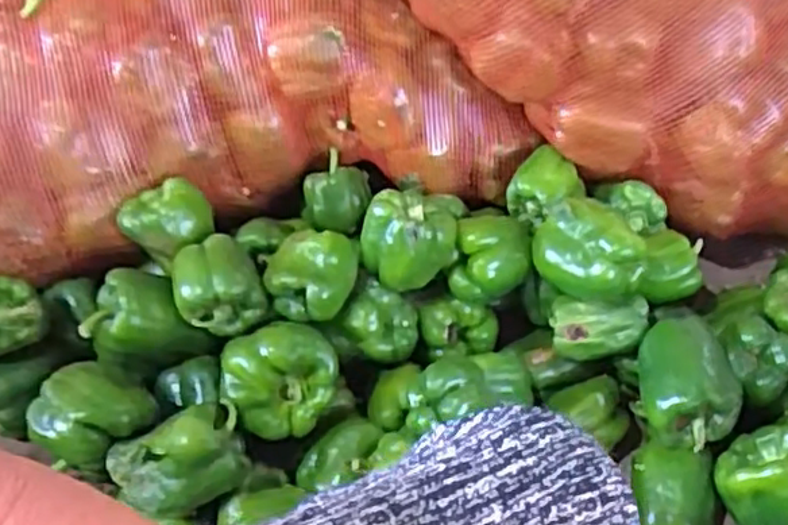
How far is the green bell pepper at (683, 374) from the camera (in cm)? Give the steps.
Opposite edges: (694, 314), (694, 452)
Physical size: about 12.8 cm
Size in pixels = 452 - 314 = 138 px
Focal length: about 820 px
Depth = focal length * physical size / size in pixels = 820 * 12.8 / 138 = 76.1 cm
